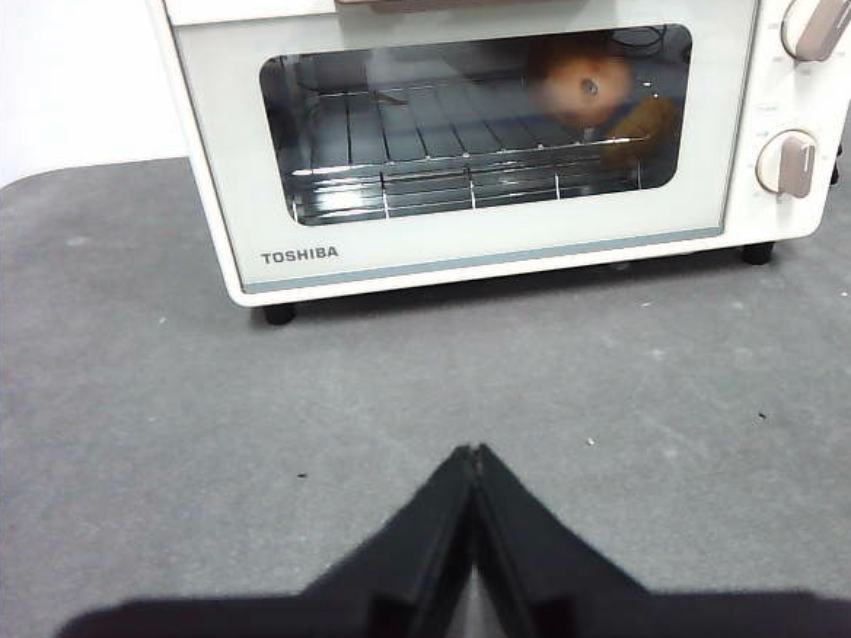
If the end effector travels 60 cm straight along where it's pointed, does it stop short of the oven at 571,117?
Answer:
no
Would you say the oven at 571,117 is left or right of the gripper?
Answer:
right
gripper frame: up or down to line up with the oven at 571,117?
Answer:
up
